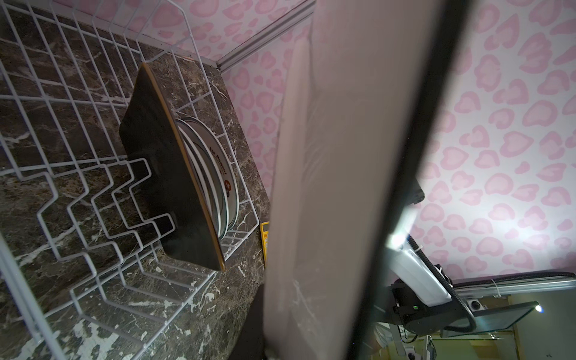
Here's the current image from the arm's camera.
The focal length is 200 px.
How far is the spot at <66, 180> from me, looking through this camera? approx. 26.9 cm
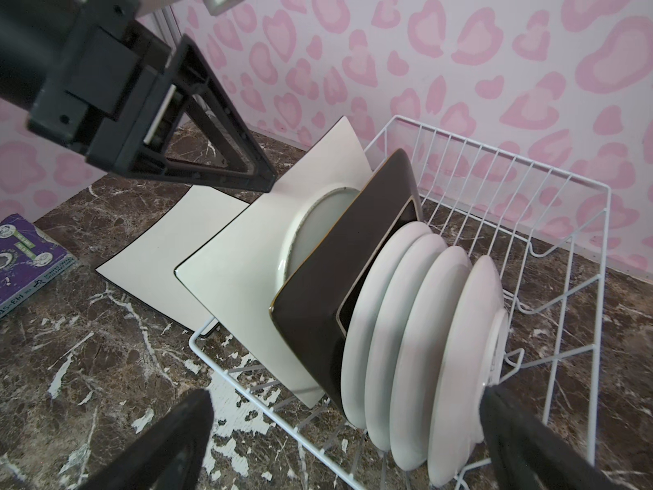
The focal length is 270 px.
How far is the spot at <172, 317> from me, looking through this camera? approx. 39.3 cm
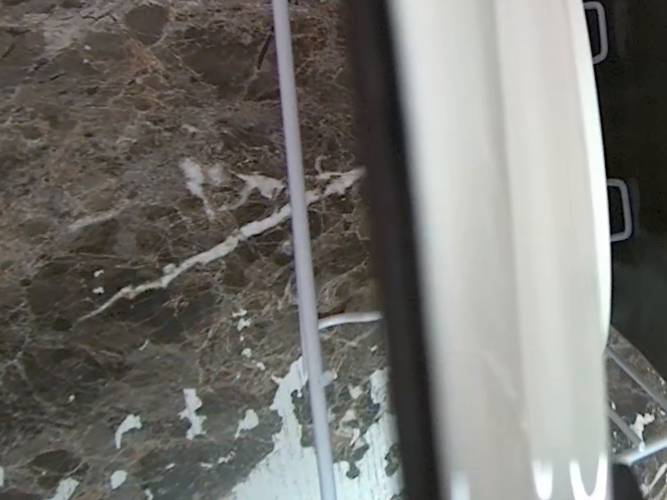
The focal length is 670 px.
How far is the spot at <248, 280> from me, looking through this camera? approx. 34.6 cm
